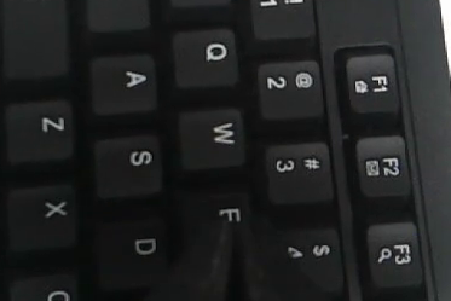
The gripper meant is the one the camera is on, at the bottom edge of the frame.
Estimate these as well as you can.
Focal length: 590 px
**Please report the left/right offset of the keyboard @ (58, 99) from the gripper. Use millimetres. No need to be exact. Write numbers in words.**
left forty millimetres

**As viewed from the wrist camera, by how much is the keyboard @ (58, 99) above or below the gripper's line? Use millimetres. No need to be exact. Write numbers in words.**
up thirty-two millimetres

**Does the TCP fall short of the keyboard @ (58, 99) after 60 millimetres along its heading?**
no

